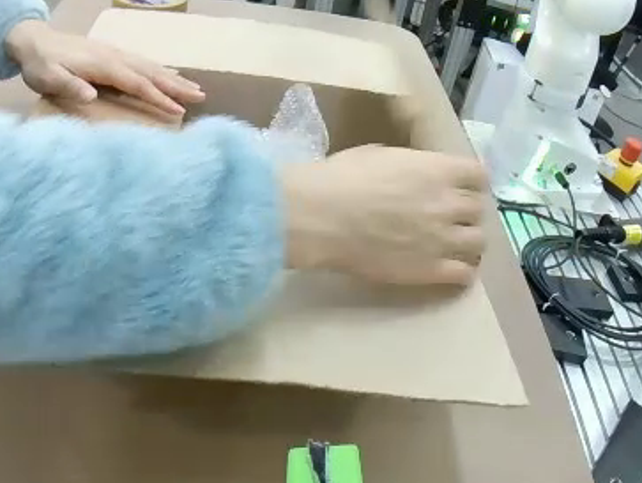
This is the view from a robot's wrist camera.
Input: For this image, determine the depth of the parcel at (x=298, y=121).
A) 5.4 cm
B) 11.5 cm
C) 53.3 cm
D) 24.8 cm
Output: C
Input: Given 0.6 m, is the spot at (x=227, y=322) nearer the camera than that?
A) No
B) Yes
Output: B
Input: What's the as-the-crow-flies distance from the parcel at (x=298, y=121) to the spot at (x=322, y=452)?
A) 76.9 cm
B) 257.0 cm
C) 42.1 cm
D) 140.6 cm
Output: C
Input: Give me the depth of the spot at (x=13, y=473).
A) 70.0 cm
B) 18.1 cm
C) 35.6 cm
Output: C
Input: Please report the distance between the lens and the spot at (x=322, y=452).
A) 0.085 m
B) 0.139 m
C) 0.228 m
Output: B
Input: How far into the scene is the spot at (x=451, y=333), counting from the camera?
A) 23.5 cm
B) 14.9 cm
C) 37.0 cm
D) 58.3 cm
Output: C
